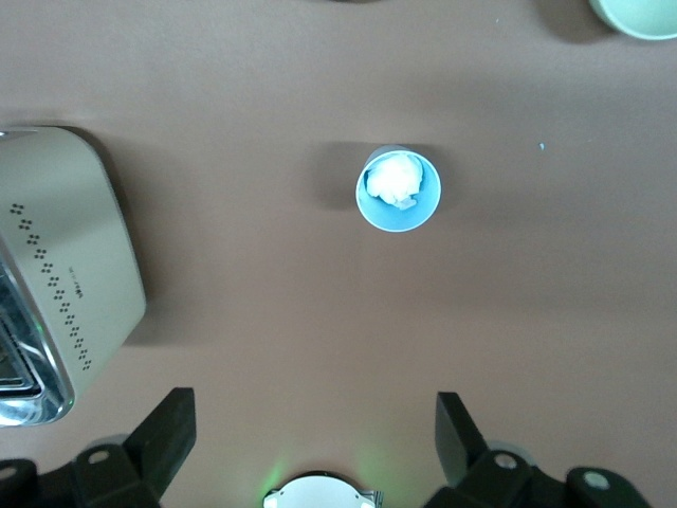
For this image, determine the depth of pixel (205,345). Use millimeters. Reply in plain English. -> The estimated depth of pixel (205,345) from the camera is 554 mm.
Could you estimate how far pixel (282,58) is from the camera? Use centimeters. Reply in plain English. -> The estimated depth of pixel (282,58) from the camera is 40 cm.
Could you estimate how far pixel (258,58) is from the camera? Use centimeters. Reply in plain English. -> The distance between the lens and pixel (258,58) is 40 cm.
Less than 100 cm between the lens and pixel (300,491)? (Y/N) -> Y
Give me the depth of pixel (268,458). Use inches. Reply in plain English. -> In camera coordinates, pixel (268,458) has a depth of 26 in.
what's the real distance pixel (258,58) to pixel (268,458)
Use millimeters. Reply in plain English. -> The straight-line distance between pixel (258,58) and pixel (268,458) is 575 mm.
